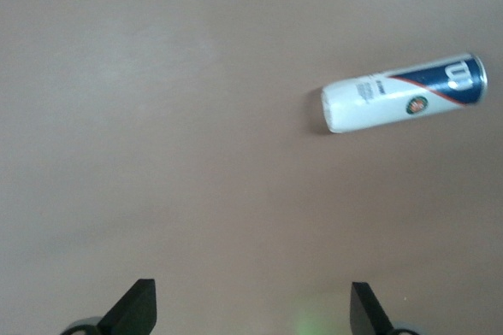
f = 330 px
Sideways and up-down adjustment to point the claw at the can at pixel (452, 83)? -> 24.7 cm right; 16.0 cm up.
How far forward until the jaws are level with the can? -> 29.1 cm.
